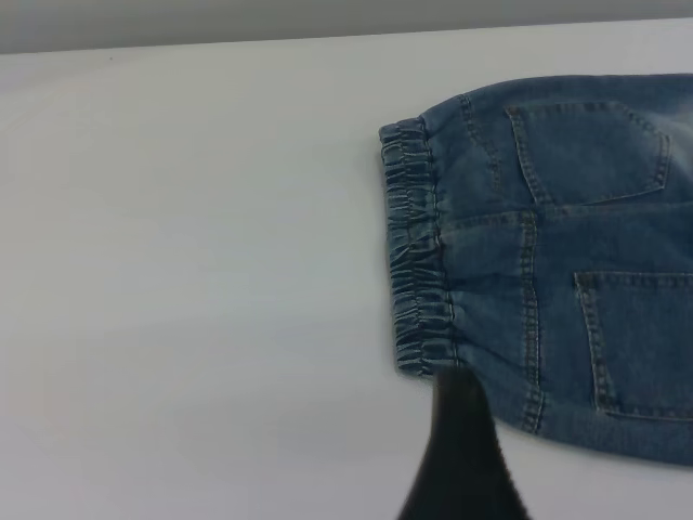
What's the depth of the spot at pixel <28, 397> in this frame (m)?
0.463
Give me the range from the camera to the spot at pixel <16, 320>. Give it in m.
0.500
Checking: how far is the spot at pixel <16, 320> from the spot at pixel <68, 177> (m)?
0.147
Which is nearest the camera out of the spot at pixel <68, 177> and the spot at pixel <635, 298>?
spot at pixel <635, 298>
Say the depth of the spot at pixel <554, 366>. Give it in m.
0.462
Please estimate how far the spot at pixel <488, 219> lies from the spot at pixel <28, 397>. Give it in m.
0.353
